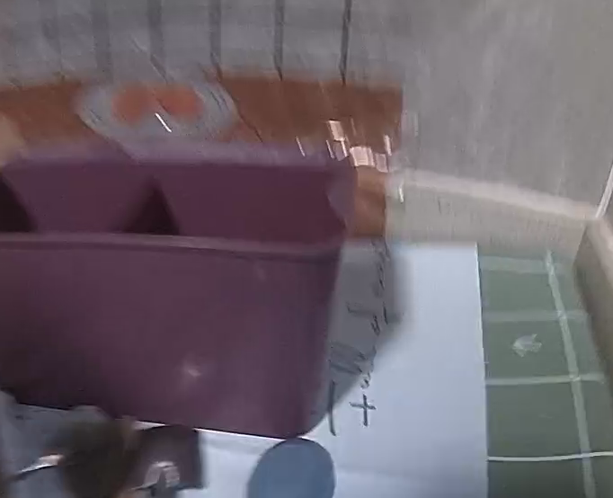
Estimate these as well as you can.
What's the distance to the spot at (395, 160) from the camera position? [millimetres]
approximately 365 millimetres

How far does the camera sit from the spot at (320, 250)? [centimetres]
approximately 19.4 centimetres

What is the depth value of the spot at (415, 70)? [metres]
approximately 0.335 metres

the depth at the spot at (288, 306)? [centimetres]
approximately 20.5 centimetres

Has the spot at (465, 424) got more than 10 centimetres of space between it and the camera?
yep

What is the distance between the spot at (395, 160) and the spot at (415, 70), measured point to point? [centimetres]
approximately 6.3 centimetres

